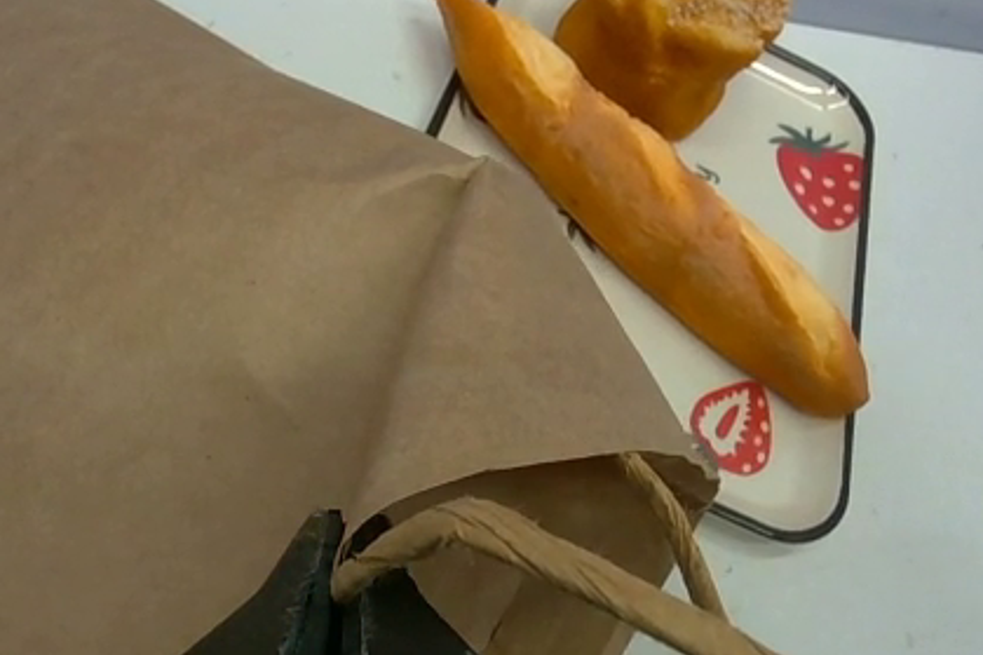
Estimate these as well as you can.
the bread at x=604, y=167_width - 6.0 cm.
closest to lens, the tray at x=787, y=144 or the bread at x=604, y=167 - The bread.
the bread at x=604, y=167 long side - 30.3 cm.
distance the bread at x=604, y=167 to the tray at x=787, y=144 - 18.6 cm.
